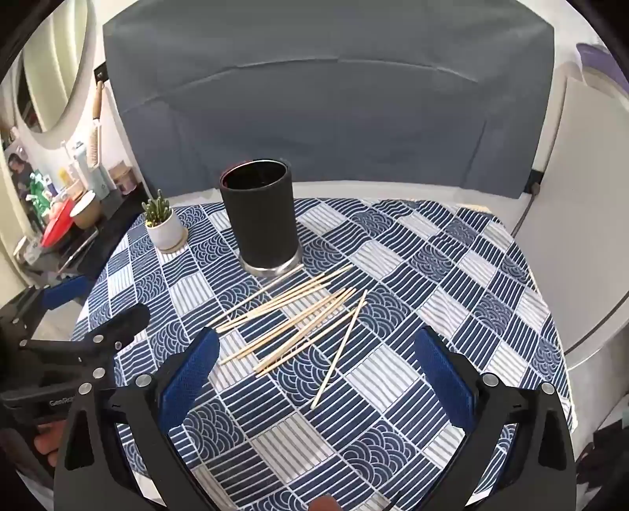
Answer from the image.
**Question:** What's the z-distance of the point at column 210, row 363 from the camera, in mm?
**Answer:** 99

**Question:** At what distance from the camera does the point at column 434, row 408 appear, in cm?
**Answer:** 24.4

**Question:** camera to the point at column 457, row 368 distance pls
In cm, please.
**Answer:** 7.4

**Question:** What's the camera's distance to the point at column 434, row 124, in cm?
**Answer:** 44.8

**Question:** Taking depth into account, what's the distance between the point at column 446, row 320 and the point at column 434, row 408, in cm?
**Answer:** 13.8

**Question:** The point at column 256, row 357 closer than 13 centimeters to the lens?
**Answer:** No.

